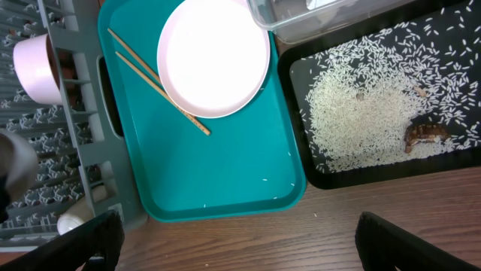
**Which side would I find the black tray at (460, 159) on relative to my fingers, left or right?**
Right.

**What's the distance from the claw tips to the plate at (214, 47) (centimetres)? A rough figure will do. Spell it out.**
Thirty-three centimetres.

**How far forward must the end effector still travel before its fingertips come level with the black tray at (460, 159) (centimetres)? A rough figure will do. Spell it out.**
Seventeen centimetres.

